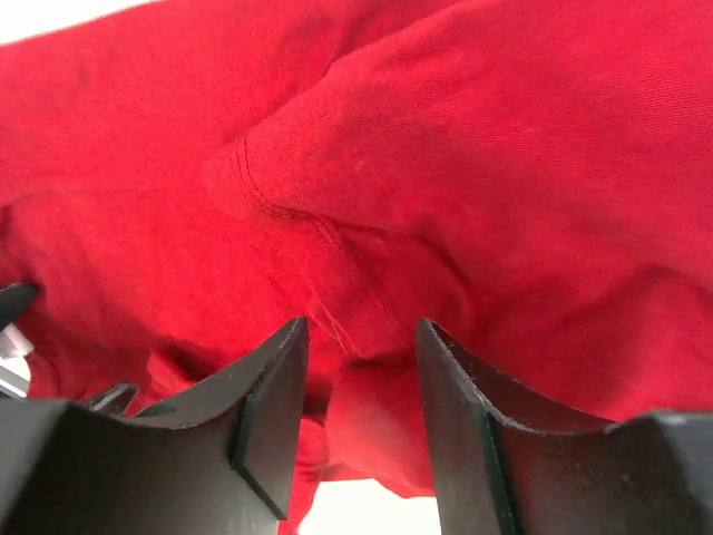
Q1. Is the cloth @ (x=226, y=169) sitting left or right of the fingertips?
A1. Left

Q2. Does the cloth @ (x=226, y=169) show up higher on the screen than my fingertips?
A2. Yes

